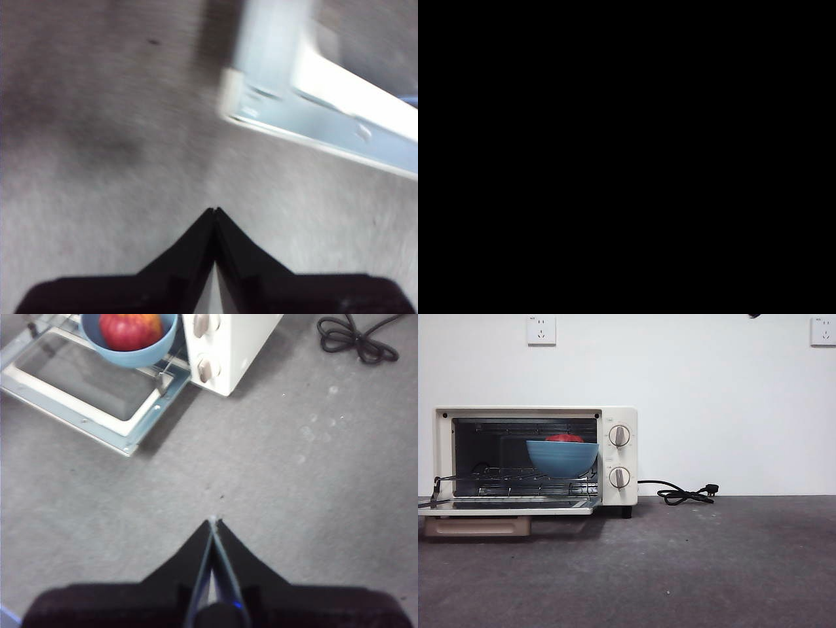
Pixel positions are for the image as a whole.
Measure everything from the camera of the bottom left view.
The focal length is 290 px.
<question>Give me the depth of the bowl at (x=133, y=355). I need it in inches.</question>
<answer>13.4 in</answer>
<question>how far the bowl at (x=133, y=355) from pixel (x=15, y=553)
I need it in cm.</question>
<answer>29.2 cm</answer>
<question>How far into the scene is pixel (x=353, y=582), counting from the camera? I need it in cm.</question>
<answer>36.0 cm</answer>
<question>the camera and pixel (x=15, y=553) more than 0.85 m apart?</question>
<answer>no</answer>
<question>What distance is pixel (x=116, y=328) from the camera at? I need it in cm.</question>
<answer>34.2 cm</answer>
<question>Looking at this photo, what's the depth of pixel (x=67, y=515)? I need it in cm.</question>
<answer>39.9 cm</answer>
